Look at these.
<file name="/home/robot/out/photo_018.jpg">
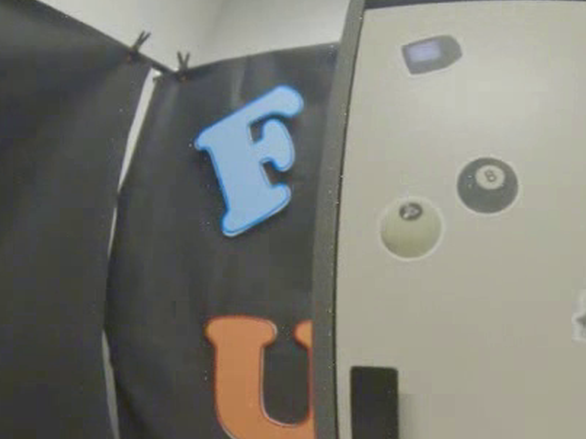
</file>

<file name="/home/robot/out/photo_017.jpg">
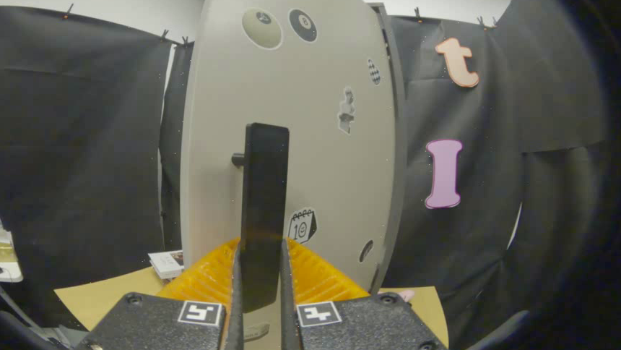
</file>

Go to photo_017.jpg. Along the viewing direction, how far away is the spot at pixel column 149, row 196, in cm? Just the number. 108.1
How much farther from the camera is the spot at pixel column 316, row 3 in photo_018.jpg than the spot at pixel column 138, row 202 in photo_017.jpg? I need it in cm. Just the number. 88.6
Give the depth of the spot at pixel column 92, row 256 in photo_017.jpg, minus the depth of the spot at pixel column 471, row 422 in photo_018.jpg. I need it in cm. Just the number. 51.3
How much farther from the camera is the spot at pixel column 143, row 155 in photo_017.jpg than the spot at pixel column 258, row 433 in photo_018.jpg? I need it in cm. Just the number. 15.7
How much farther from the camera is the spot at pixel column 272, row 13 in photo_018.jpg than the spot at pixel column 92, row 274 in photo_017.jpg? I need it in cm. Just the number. 127.7
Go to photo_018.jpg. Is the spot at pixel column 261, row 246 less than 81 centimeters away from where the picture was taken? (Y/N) N.
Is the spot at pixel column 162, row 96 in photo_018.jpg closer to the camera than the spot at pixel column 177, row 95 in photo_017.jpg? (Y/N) N.
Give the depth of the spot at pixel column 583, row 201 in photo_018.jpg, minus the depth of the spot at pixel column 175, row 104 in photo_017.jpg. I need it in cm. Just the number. -84.5
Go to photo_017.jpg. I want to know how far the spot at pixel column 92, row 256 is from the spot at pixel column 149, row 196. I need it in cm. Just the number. 53.4
